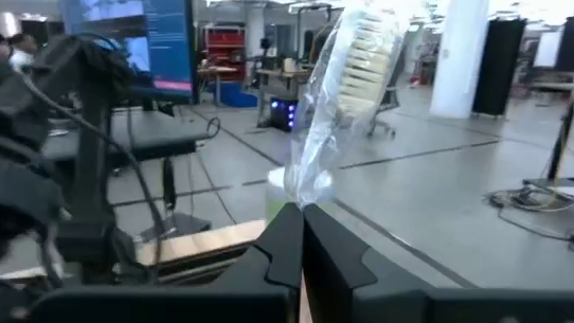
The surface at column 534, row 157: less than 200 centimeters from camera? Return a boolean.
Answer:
False
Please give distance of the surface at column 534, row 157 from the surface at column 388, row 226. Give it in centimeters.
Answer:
301.8
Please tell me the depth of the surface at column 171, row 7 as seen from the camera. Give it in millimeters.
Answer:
790
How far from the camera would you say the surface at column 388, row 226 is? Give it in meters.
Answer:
2.724
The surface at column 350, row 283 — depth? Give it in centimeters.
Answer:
6.2
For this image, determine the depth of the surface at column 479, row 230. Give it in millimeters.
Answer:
2732
